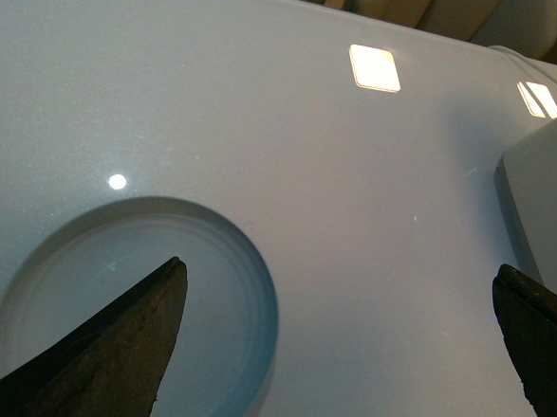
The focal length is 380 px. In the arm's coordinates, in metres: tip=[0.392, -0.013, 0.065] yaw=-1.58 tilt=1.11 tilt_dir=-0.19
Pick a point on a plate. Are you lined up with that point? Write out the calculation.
Plate: at (94, 264)
Spot straight below the gripper: (203, 371)
Offset right in the picture ≈ -0.098 m
Offset up in the picture ≈ 0.073 m
Picture right, in the arm's axes = (cos(yaw), sin(yaw)) = (cos(-1.58), sin(-1.58)) = (-0.009, -1.000)
Picture up, in the arm's axes = (-sin(yaw), cos(yaw)) = (1.000, -0.009)
Move = offset right · picture right + offset up · picture up = -0.098 · (-0.009, -1.000) + 0.073 · (1.000, -0.009) = (0.074, 0.097) m
Target = tip + move = (0.392, -0.013) + (0.074, 0.097) = (0.466, 0.084) m
Distance to move = √(0.074² + 0.097²) = 0.122 m
Lined up (within 0.02 m)? 0.122 ≥ 0.02, so no
